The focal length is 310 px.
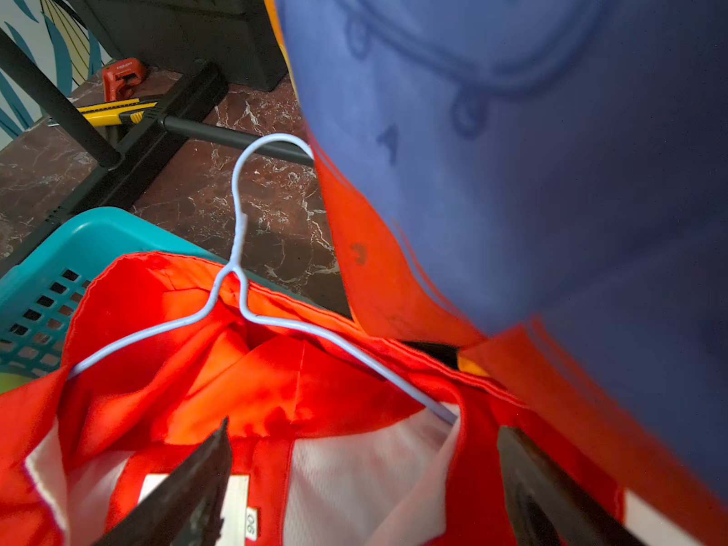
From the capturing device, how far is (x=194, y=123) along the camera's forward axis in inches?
14.73

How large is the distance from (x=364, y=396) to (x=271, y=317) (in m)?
0.06

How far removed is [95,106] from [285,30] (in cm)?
49.5

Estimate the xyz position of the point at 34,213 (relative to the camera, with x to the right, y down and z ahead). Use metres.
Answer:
(-0.409, -0.069, 0.378)

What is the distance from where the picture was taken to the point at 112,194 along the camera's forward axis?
1.134 ft

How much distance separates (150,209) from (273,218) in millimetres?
155

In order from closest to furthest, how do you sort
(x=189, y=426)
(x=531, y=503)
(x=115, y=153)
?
(x=531, y=503) → (x=189, y=426) → (x=115, y=153)

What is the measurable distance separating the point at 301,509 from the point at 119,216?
0.713ft

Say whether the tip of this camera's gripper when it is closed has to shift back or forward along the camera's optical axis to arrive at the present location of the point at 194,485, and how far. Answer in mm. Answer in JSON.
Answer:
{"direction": "back", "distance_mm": 20}

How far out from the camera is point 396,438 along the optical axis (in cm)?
13.3

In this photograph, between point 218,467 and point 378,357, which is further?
point 378,357

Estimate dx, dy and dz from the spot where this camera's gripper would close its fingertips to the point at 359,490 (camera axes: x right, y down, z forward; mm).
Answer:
(-2, 32, 28)

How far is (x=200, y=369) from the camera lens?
0.16 metres

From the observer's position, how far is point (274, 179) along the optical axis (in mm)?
367

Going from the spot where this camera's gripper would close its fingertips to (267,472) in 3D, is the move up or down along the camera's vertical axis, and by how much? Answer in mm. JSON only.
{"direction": "down", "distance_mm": 28}

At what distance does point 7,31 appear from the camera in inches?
17.82

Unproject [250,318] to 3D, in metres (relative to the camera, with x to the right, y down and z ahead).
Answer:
(-0.056, 0.021, 0.151)

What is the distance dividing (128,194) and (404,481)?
0.41 metres

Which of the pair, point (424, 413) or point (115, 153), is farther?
point (115, 153)

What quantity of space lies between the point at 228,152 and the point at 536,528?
0.44 meters

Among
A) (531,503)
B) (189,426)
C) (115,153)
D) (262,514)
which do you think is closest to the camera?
(531,503)

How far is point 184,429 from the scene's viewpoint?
14.6 cm

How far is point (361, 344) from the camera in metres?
0.14

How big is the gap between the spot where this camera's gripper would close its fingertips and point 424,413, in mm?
51

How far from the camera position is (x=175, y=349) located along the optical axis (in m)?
0.17

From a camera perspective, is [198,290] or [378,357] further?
[198,290]

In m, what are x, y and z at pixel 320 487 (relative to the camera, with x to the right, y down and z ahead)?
(-0.018, 0.082, 0.127)
